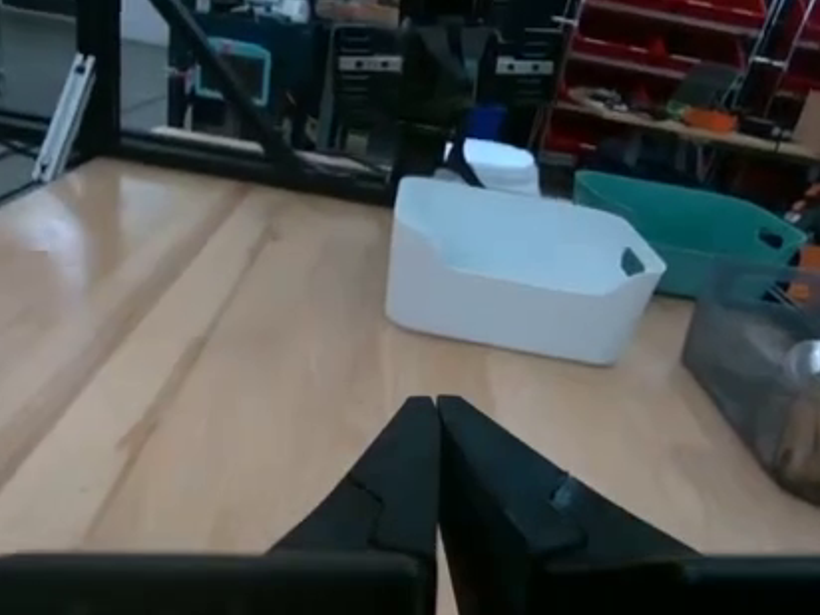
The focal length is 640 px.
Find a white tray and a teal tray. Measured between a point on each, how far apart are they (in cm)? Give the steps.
White tray: at (558, 265), depth: about 55.3 cm
Teal tray: at (705, 227), depth: about 71.5 cm
Offset in the image plane: about 22.0 cm
Depth offset = 71.5 - 55.3 = 16.2 cm
Straight-line distance = sqrt(offset in the image plane^2 + depth offset^2) = sqrt(22.0^2 + 16.2^2) = 27.3 cm
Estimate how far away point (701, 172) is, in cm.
293.6
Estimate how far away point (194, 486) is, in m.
0.291
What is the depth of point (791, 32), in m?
3.575
